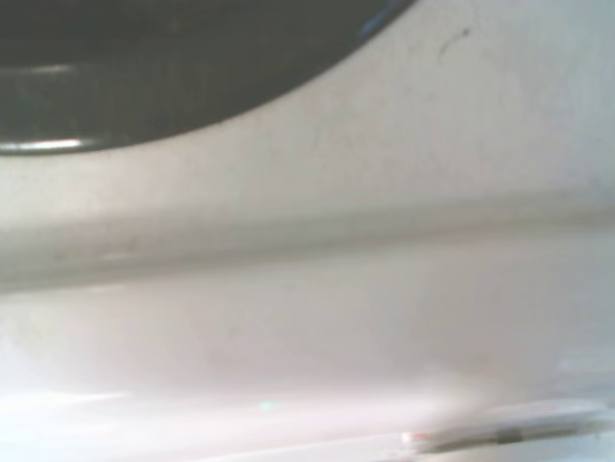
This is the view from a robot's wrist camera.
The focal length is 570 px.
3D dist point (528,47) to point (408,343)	54 millimetres.
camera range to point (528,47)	99 millimetres.
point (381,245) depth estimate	92 millimetres.
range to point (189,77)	97 millimetres.
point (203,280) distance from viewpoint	88 millimetres.
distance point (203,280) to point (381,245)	29 millimetres.
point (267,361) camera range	89 millimetres.
